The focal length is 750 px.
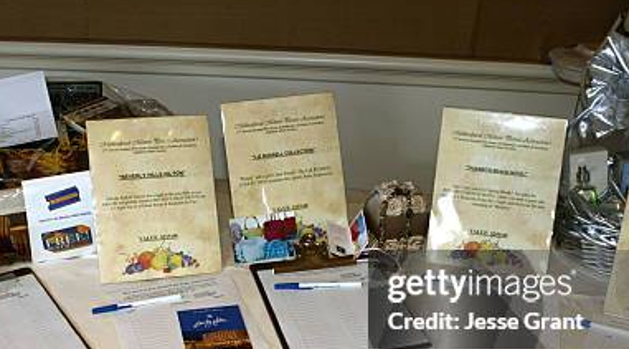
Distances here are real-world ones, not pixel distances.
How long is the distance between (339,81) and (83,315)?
44.7 inches

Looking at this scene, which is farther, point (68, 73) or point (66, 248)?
point (68, 73)

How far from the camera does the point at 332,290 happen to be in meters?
1.07

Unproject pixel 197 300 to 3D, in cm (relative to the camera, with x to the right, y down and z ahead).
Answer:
(-16, 18, 104)

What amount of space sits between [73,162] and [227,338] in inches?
14.4

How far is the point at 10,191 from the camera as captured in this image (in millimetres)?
1039

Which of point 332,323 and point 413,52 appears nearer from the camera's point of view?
point 332,323

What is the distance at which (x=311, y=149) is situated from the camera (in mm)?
1137

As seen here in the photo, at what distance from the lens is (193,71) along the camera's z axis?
77.6 inches

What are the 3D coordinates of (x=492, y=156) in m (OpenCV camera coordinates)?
(0.24, -0.02, 1.05)

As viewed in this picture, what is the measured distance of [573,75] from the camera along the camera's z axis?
1855 mm

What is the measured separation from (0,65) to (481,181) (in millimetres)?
1435

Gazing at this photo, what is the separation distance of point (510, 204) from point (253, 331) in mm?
399

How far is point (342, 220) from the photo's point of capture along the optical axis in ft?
3.78

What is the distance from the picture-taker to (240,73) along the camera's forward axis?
1970 mm

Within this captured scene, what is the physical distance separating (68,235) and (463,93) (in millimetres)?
1219

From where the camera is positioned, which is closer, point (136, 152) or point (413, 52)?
point (136, 152)

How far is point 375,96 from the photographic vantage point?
2003mm

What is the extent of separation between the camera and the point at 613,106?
1100 millimetres

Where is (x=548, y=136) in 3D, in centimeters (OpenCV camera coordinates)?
(32, -5, 104)

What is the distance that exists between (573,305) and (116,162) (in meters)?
0.67
